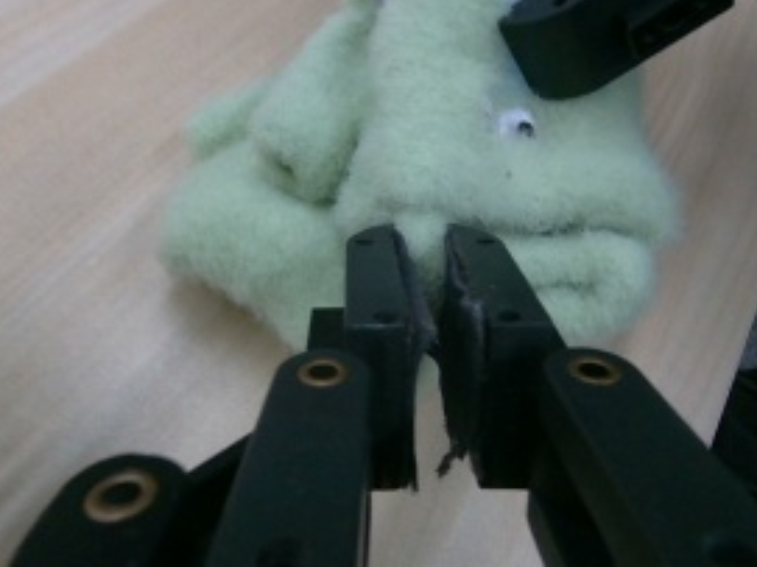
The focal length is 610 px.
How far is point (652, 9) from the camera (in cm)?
10.9
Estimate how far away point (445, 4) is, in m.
0.118
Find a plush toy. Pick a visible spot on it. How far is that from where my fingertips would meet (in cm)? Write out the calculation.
Where the fingertips would meet: pixel (423, 272), depth ≈ 11.4 cm
Plush toy: pixel (398, 132), depth ≈ 10.5 cm
Ahead = object depth - fingertip depth = 10.5 - 11.4 = -0.9 cm
Right of the fingertips ≈ -0.5 cm
Down from the fingertips ≈ -2.5 cm
Total distance = √(ahead² + right² + down²) = √((-0.9)² + (-0.5)² + (-2.5)²) = 2.7 cm
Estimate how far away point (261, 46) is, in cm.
18.2
